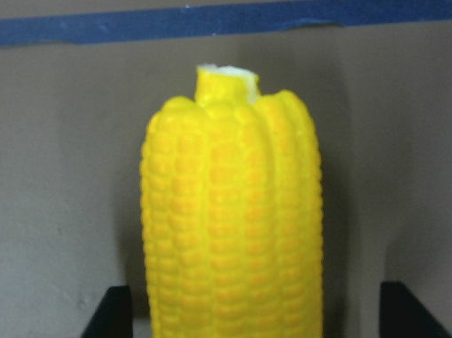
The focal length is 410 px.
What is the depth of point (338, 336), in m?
0.149
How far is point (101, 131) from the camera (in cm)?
13.8
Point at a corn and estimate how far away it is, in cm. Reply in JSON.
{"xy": [231, 174], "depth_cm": 10.2}
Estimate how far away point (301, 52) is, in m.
0.139
